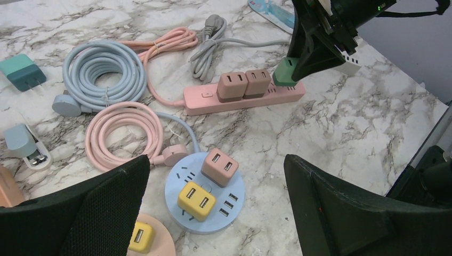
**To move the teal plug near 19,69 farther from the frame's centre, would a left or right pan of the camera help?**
right

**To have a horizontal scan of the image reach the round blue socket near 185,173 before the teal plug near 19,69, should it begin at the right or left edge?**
right

